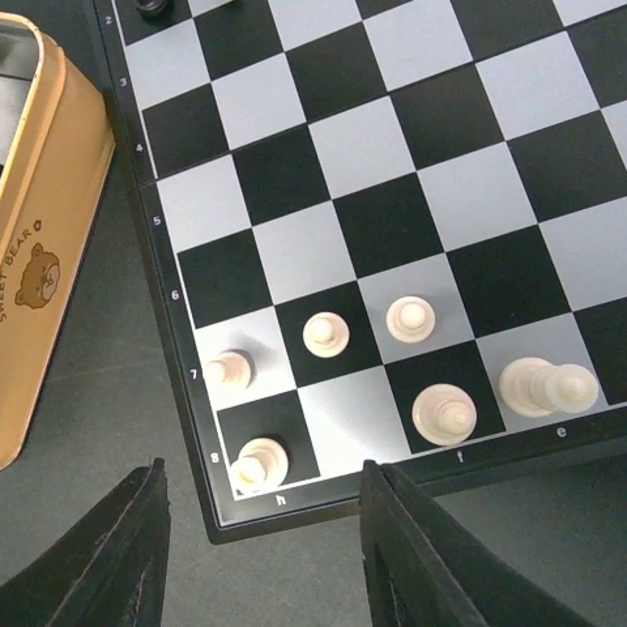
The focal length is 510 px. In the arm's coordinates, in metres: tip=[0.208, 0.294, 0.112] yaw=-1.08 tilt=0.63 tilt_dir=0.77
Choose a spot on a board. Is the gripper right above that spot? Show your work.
Board: at (342, 157)
Spot straight below the gripper: (312, 446)
Offset right in the picture ≈ 0.014 m
Offset up in the picture ≈ 0.106 m
Picture right, in the arm's axes = (cos(yaw), sin(yaw)) = (cos(-1.08), sin(-1.08)) = (0.471, -0.882)
Picture up, in the arm's axes = (-sin(yaw), cos(yaw)) = (0.882, 0.471)
Move = offset right × picture right + offset up × picture up = 0.014 × (0.471, -0.882) + 0.106 × (0.882, 0.471) = (0.100, 0.038) m
Goal = tip + move = (0.208, 0.294) + (0.100, 0.038) = (0.308, 0.332) m
Distance to move = √(0.100² + 0.038²) = 0.107 m
Lined up (within 0.02 m)? 0.107 ≥ 0.02, so no
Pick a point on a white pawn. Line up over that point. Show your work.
White pawn: at (444, 414)
Spot straight below the gripper: (312, 446)
Offset right in the picture ≈ 0.044 m
Offset up in the picture ≈ 0.012 m
Picture right, in the arm's axes = (cos(yaw), sin(yaw)) = (cos(-1.08), sin(-1.08)) = (0.471, -0.882)
Picture up, in the arm's axes = (-sin(yaw), cos(yaw)) = (0.882, 0.471)
Move = offset right × picture right + offset up × picture up = 0.044 × (0.471, -0.882) + 0.012 × (0.882, 0.471) = (0.031, -0.033) m
Goal = tip + move = (0.208, 0.294) + (0.031, -0.033) = (0.239, 0.261) m
Distance to move = √(0.031² + (-0.033)²) = 0.045 m
Lined up to begin with (within 0.02 m)? 0.045 ≥ 0.02, so no
